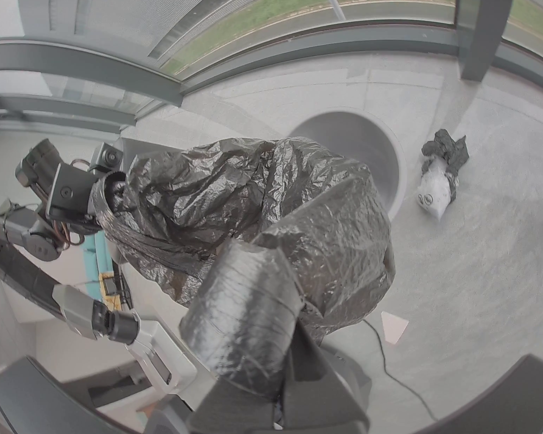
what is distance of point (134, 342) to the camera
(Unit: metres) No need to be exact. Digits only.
0.34

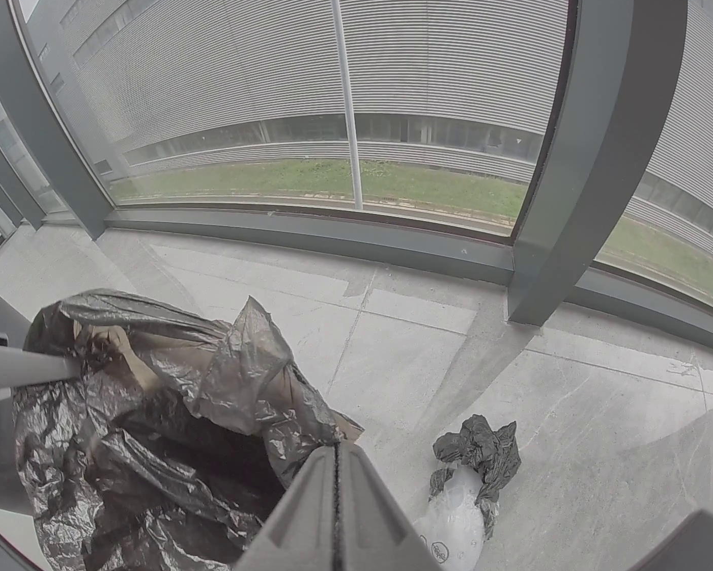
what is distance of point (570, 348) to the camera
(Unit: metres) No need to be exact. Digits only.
0.37

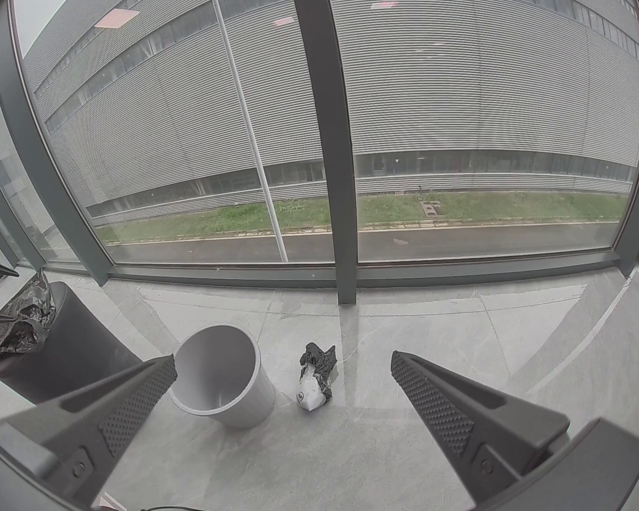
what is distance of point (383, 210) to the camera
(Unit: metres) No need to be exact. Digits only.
0.73

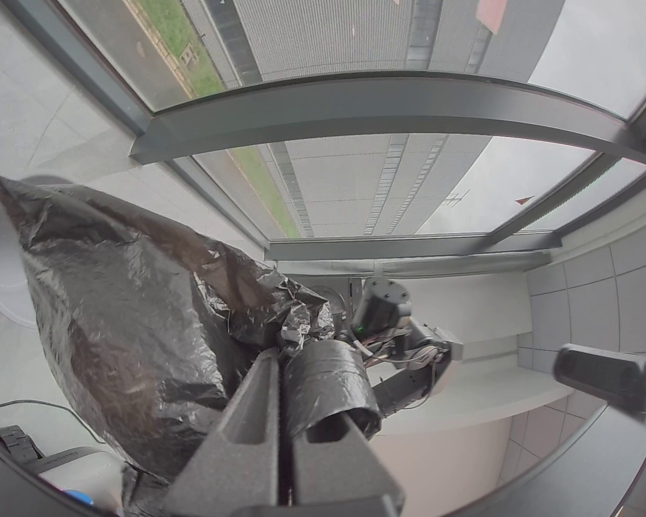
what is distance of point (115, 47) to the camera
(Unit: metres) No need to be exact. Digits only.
0.27

